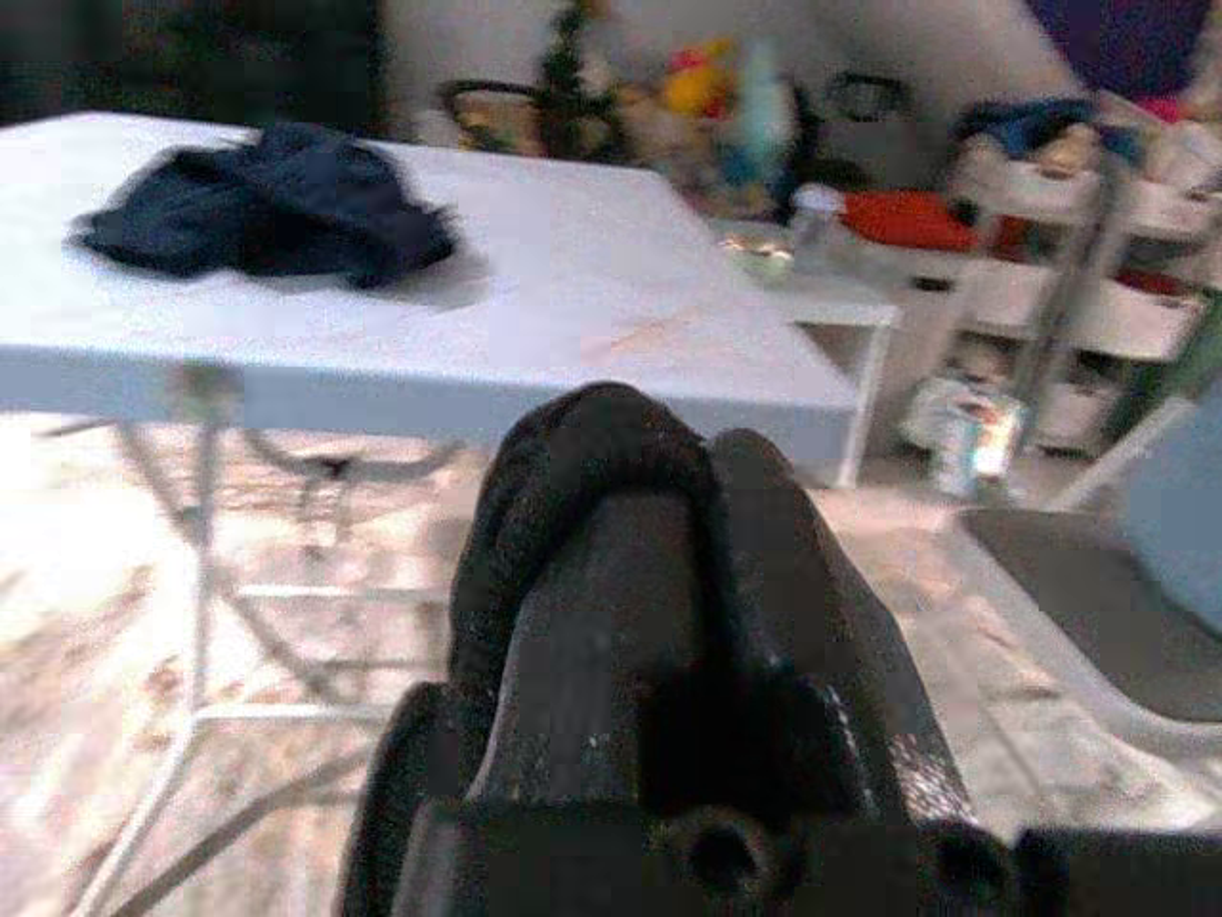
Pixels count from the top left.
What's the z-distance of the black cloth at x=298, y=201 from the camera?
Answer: Maybe 477 mm.
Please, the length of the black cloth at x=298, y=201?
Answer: I'd say 201 mm.
